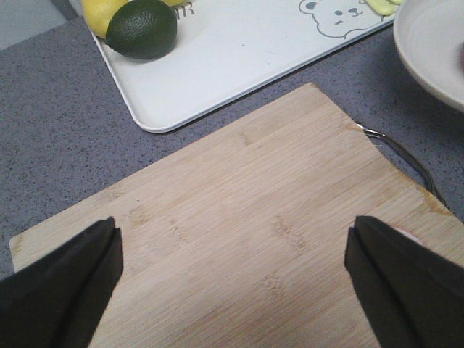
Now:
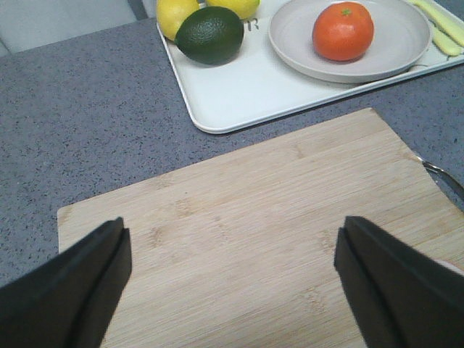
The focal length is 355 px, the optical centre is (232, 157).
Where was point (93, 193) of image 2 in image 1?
[45, 216]
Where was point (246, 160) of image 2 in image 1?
[194, 156]
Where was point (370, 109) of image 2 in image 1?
[310, 83]
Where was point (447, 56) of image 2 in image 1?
[382, 17]
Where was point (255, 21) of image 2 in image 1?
[189, 5]
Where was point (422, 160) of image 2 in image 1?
[364, 128]
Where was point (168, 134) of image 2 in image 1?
[114, 140]
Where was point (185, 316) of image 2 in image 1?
[151, 325]
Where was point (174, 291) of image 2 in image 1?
[138, 303]
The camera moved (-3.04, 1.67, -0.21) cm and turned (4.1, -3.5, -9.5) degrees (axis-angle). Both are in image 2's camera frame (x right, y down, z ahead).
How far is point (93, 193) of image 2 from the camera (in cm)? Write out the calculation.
Same point in image 1: (45, 216)
Lens distortion: small
Corrected for the turn = (45, 216) rotated by (-4.1, 3.5, 9.5) degrees = (61, 211)
Shift in x = 61 - 93 = -32 px
Pixels from centre = 61 - 232 = -171 px
Depth = (focal length * move right - pixels from centre * move ahead) / shift = (355 * (-3.04) - (-171) * (-0.21)) / (-32) = (-1079.2 - 35.91) / (-32) = -1115.11 / (-32) = 34.8 cm
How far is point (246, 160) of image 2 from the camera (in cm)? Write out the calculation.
Same point in image 1: (194, 156)
Lens distortion: small
Corrected for the turn = (194, 156) rotated by (-4.1, 3.5, 9.5) degrees = (214, 177)
Shift in x = 214 - 246 = -32 px
Pixels from centre = 214 - 232 = -18 px
Depth = (focal length * move right - pixels from centre * move ahead) / shift = (355 * (-3.04) - (-18) * (-0.21)) / (-32) = (-1079.2 - 3.78) / (-32) = -1082.98 / (-32) = 33.8 cm
